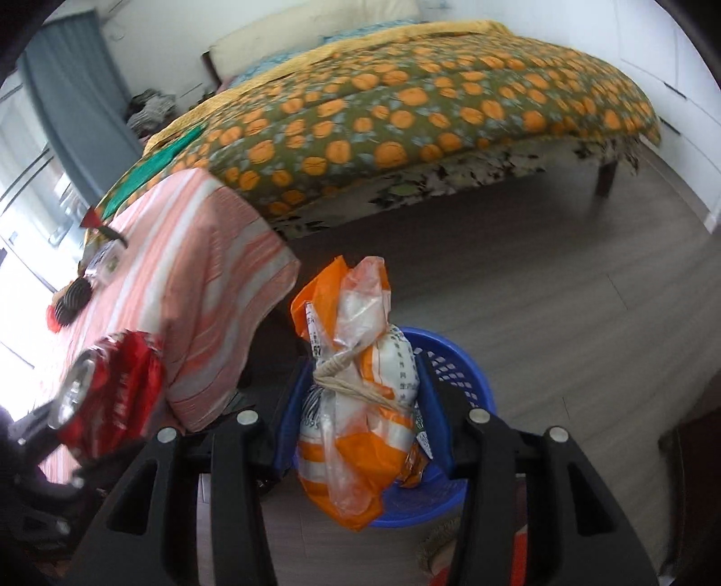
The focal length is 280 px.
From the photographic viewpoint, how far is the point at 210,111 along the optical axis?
0.862 metres

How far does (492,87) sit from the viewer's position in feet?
1.215

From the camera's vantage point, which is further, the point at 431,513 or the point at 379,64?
the point at 379,64

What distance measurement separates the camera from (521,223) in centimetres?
70.4

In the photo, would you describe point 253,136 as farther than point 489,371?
No

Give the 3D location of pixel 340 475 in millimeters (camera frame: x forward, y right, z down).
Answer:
(80, -6, 60)

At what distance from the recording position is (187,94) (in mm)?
1613

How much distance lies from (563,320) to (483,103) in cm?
50.2

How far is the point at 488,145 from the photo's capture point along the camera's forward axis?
0.411 meters

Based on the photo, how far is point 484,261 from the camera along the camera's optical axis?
26.52 inches

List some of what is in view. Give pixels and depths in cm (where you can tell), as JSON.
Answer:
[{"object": "pink striped cloth", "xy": [189, 271], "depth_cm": 23.9}, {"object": "orange-patterned cover", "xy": [406, 99], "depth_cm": 40.1}, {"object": "blue plastic basket", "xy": [455, 383]}]

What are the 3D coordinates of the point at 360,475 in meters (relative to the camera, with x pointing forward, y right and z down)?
(0.081, 0.000, 0.061)

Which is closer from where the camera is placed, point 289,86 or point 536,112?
point 536,112

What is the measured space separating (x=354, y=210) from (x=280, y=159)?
0.230 metres

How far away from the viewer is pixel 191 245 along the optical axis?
0.244 metres

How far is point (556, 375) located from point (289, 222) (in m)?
0.699

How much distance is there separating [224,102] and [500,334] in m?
1.299

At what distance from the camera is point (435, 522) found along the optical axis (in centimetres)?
39.6
